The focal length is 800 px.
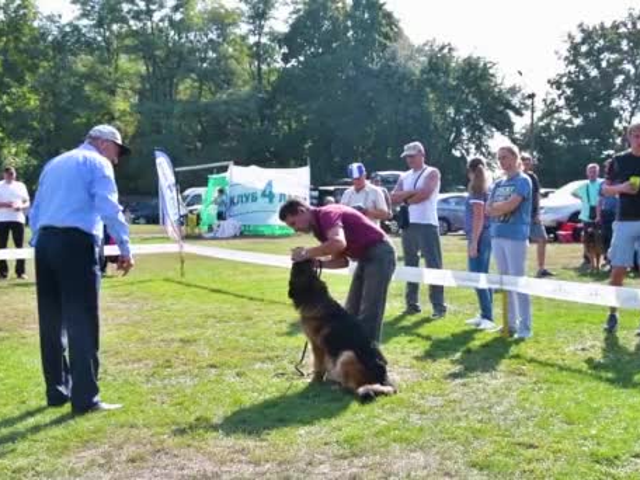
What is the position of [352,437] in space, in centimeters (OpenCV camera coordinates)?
(18, 110, 446)

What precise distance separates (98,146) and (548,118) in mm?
55427

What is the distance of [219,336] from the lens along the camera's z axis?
7.64m

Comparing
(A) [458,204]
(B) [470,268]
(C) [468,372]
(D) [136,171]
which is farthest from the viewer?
(D) [136,171]

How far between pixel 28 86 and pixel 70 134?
4.37 metres

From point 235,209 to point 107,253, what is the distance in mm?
12484

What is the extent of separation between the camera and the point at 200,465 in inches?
162

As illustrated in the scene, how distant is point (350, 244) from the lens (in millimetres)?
5876

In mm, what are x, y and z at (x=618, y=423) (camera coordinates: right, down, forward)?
(1711, 1051, 4578)

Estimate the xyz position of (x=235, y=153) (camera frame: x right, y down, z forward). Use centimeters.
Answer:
(-575, -585, 5446)

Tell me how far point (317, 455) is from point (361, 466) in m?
0.29

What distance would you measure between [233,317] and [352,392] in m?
3.55

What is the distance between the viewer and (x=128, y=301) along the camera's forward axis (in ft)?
33.8

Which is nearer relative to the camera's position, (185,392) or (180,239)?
(185,392)

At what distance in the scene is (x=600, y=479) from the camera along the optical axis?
373 centimetres

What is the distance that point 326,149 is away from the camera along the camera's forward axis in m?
54.0

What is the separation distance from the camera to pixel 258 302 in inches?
385

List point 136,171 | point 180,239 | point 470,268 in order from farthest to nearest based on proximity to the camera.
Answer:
point 136,171, point 180,239, point 470,268

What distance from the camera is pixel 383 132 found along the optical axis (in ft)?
169

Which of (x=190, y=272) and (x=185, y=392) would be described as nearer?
(x=185, y=392)

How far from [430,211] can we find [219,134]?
47489mm

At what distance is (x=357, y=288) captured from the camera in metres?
6.16
